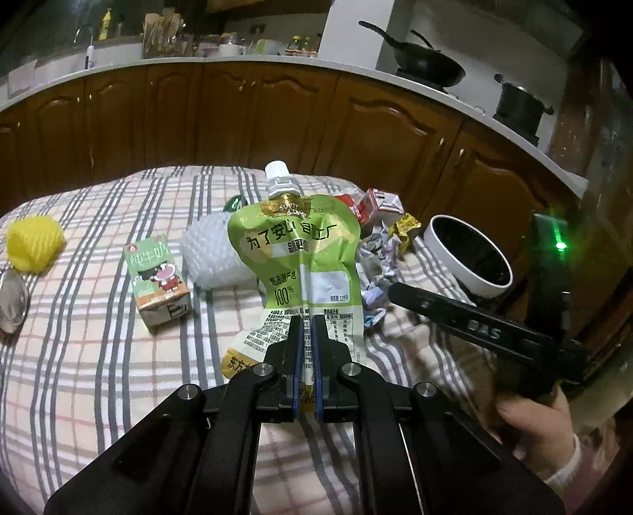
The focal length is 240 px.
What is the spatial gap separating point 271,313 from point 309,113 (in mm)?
920

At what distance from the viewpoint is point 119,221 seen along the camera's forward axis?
0.261 metres

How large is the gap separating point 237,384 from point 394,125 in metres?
0.829

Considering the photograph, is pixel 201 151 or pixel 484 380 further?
pixel 201 151

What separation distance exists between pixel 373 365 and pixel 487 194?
70.6cm

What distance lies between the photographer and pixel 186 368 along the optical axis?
0.522 ft

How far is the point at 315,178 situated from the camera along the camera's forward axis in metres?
0.460

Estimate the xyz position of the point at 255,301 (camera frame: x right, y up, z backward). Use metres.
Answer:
(-0.046, -0.039, -0.224)

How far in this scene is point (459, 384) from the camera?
19.1 cm

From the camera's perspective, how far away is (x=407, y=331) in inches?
8.78

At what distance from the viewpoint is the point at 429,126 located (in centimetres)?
60.3

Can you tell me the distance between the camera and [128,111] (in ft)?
2.769

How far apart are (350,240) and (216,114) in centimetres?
136.0

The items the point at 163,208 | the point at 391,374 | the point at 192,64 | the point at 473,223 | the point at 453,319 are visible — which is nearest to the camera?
the point at 453,319

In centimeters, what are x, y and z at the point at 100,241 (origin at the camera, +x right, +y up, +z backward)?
(-25.6, 2.3, -22.6)

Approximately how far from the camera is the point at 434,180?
676 mm

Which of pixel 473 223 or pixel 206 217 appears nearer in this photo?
pixel 206 217
